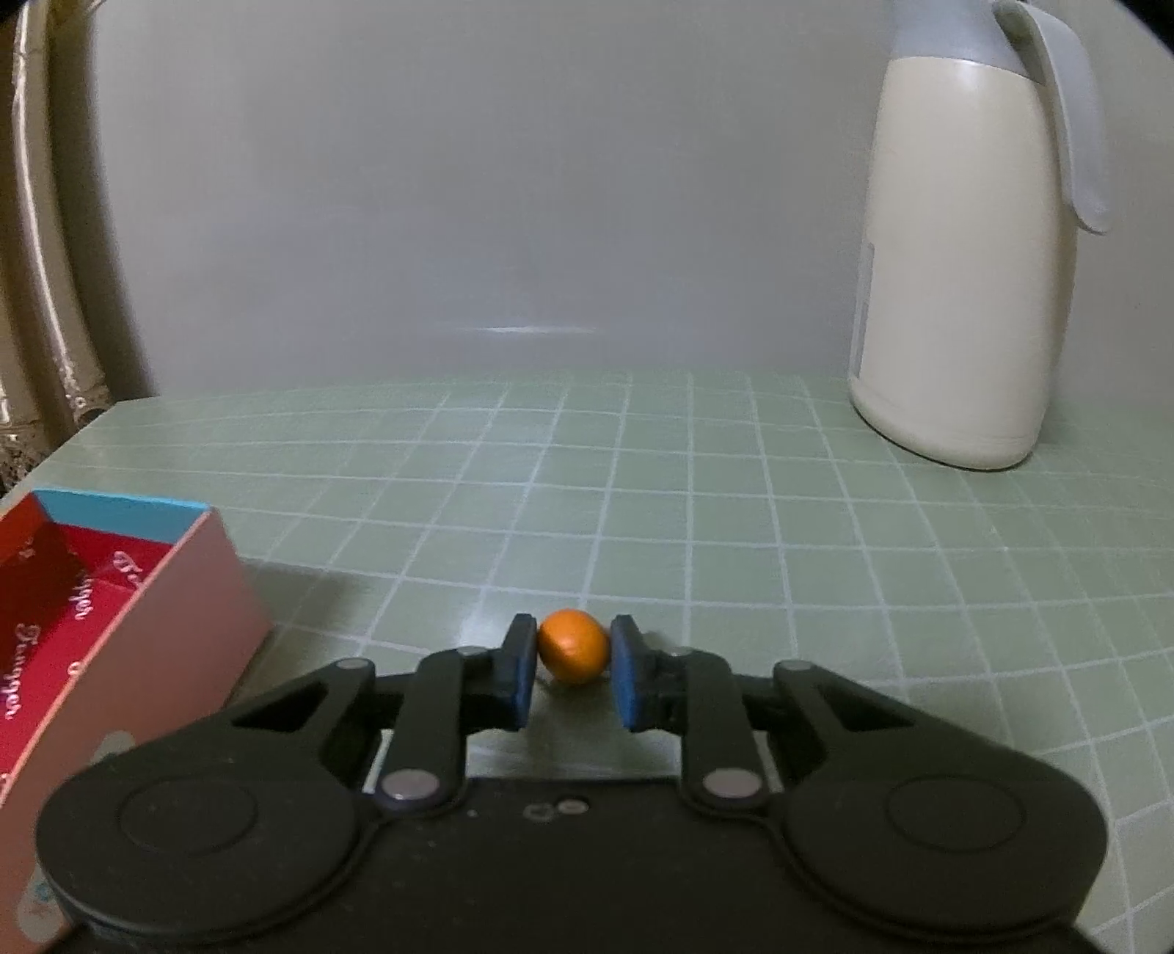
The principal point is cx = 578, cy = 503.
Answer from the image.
Query: In the camera's frame, with x right, y down, z forward, what is the (x, y, z) position of the cream thermos jug in inches?
Result: (7.3, -4.9, 6.3)
